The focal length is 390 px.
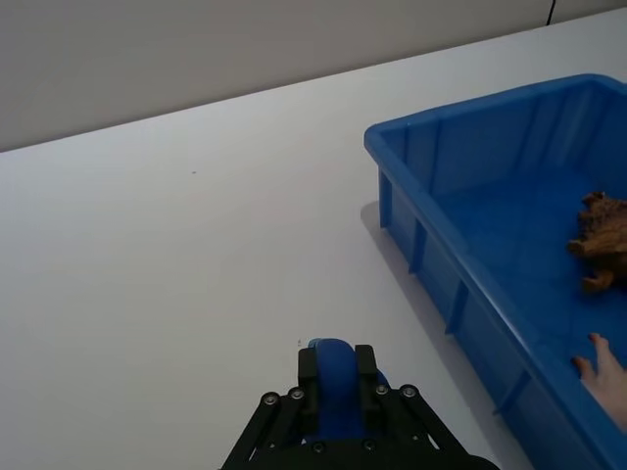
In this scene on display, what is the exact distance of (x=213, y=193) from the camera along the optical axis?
1.053 feet

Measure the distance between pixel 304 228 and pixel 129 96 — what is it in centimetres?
28.6

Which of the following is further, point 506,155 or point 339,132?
point 339,132

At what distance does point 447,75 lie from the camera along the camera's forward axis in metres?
0.436

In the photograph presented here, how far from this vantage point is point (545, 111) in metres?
0.265

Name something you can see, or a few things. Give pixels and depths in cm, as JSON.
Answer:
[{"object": "blue box", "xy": [460, 246], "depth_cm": 16.1}]

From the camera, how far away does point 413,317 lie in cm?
22.5

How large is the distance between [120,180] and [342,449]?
31.1cm

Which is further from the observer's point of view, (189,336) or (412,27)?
(412,27)

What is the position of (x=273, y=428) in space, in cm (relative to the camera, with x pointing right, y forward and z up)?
(-1.5, 13.5, -7.0)

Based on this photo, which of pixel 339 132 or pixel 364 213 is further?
pixel 339 132

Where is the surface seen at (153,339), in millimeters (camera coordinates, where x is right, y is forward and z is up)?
(-97, 229, -66)

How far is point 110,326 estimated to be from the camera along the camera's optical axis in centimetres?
23.7

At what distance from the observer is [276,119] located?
15.62 inches

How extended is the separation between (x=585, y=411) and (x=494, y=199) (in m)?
0.188

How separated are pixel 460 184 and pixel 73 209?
1.020 ft

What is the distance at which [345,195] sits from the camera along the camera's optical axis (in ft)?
1.003

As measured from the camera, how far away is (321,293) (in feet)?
0.796
